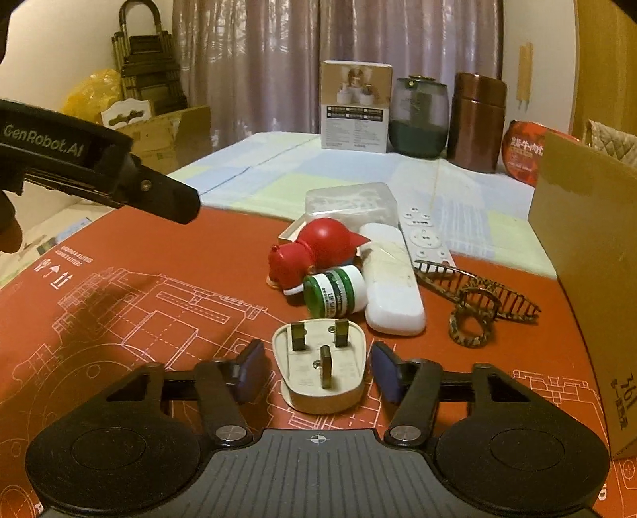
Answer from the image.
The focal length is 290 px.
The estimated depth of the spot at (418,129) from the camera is 49 cm.
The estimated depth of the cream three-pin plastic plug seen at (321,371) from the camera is 13 cm.
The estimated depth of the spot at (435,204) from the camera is 34 cm.
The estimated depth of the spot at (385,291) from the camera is 19 cm.
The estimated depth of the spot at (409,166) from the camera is 47 cm.
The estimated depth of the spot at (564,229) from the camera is 22 cm.
